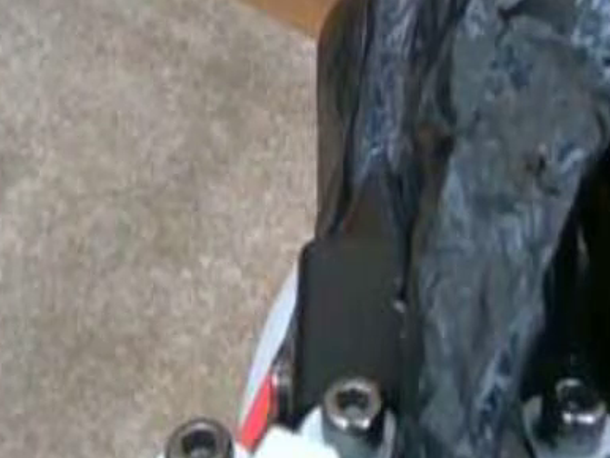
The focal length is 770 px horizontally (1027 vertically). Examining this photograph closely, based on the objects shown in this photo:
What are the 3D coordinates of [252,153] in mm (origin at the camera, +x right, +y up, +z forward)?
(-38, 41, 563)

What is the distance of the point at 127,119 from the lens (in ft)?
1.823

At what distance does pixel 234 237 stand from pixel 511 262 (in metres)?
0.431

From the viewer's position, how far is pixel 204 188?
536mm

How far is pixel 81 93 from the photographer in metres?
0.560

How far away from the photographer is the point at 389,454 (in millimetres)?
100

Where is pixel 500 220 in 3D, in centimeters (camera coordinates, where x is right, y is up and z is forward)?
(2.5, 0.1, 9.8)

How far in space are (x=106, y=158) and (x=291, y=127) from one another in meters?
0.137

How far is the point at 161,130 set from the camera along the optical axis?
55.7cm

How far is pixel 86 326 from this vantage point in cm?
46.4

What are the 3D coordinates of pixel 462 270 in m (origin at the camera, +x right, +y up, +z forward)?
(0.020, -0.004, 0.097)

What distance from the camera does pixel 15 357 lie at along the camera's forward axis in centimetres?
44.4

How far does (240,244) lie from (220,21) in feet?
0.579

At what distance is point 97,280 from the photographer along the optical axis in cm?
48.1

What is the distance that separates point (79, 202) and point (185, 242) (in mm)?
71

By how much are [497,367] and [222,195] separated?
1.486ft

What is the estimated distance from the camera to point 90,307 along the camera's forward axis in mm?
471
